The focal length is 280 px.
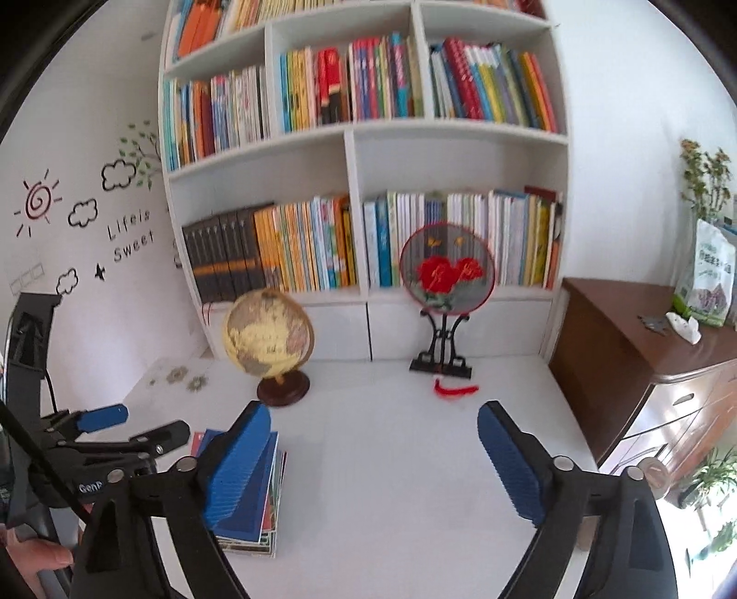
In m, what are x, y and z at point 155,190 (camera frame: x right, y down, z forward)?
(-1.544, -0.969, 1.408)

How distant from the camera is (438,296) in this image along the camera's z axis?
1.970ft

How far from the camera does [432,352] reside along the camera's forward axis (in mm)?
671

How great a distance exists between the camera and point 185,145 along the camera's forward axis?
1.604 ft

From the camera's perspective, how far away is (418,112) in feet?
1.505

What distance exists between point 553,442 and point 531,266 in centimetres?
42.5

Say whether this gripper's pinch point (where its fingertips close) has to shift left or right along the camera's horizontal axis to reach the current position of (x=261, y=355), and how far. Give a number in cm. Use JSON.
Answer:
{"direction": "left", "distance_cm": 21.3}

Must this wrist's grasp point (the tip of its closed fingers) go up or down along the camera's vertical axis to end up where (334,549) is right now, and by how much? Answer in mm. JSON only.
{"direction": "down", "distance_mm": 310}

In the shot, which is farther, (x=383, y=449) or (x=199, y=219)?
(x=199, y=219)

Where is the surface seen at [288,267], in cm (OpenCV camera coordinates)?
(-21.0, -14.8, 68.2)

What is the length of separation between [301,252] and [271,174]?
29.5cm

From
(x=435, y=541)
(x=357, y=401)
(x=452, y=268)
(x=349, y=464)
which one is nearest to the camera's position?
(x=435, y=541)

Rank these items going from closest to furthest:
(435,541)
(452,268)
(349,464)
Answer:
(435,541)
(349,464)
(452,268)

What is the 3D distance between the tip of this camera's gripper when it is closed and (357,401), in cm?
51.7

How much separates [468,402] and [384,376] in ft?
0.706

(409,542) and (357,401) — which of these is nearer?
(409,542)

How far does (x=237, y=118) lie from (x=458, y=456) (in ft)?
2.882

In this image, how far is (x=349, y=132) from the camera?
46.8 centimetres

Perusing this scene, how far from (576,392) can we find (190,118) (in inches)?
45.57

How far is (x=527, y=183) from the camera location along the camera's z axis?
65.8cm

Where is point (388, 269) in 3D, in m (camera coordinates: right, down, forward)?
(0.038, -0.135, 0.670)

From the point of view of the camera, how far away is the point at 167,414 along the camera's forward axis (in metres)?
0.591

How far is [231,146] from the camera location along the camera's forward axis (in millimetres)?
519

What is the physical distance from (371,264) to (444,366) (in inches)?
12.00

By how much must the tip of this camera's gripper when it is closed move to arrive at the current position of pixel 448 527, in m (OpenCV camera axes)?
(0.121, 0.284, 0.230)

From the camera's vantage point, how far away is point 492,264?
1.684ft
